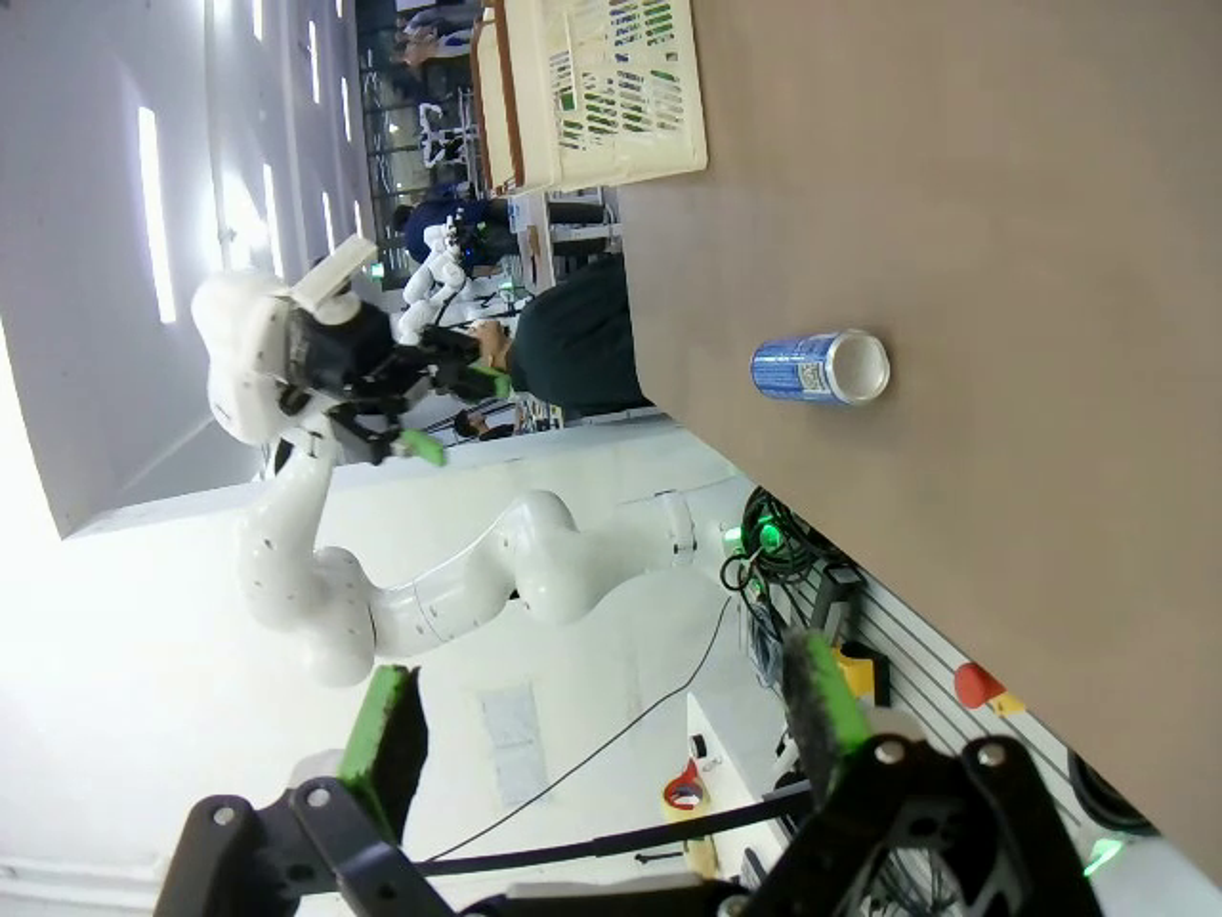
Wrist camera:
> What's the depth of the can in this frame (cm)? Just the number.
45.7
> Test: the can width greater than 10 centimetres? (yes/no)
no
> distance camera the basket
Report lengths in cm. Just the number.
61.6
